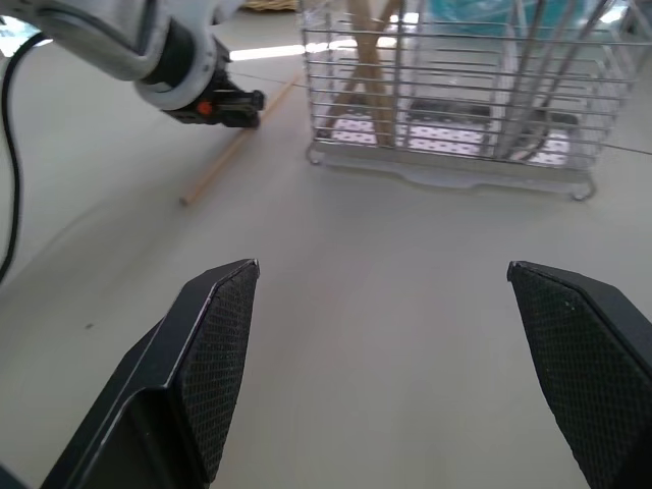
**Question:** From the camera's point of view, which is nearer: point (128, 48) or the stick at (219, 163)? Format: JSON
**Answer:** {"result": "point (128, 48)"}

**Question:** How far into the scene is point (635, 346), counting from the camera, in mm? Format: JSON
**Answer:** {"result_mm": 60}

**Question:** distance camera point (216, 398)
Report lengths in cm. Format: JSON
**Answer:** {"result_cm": 6.9}

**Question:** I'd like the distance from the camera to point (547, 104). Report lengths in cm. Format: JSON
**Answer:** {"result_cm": 26.9}

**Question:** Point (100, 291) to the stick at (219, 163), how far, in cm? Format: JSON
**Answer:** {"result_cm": 14.1}

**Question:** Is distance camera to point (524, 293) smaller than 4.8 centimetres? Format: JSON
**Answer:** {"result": false}

